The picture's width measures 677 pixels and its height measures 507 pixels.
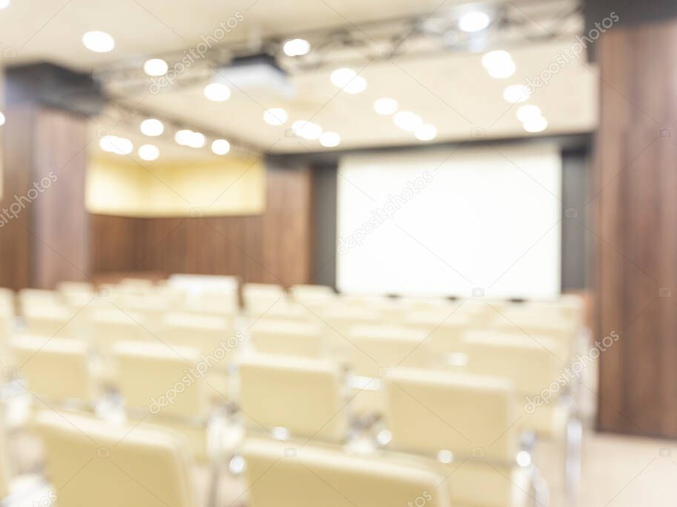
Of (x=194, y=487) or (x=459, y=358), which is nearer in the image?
(x=194, y=487)

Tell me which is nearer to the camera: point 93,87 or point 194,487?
point 194,487

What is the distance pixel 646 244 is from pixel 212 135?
10.1 meters

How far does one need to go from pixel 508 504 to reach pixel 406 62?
665 cm

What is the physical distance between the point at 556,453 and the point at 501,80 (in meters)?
6.14

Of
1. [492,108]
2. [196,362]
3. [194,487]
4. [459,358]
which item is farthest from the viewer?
[492,108]

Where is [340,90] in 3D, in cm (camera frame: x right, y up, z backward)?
(4, 275, -913)

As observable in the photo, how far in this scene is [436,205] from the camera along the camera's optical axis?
13444 mm

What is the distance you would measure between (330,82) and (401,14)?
7.72 feet

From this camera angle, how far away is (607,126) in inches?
191

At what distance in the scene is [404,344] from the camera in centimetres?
366

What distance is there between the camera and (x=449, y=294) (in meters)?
13.5

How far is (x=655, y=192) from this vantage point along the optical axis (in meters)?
4.64

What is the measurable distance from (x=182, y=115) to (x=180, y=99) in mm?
1351

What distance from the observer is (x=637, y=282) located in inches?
184

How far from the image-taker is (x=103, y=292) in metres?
7.90

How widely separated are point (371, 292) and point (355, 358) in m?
10.2

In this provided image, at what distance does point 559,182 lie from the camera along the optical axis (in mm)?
12245

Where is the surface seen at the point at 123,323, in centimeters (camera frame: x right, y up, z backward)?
(-173, -56, -436)

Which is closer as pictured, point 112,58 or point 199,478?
point 199,478

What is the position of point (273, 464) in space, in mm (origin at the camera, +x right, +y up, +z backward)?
(-181, -593, -1519)

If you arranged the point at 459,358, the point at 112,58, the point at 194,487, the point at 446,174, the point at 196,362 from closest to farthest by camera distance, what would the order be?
1. the point at 194,487
2. the point at 196,362
3. the point at 459,358
4. the point at 112,58
5. the point at 446,174

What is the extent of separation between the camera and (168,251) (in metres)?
16.9
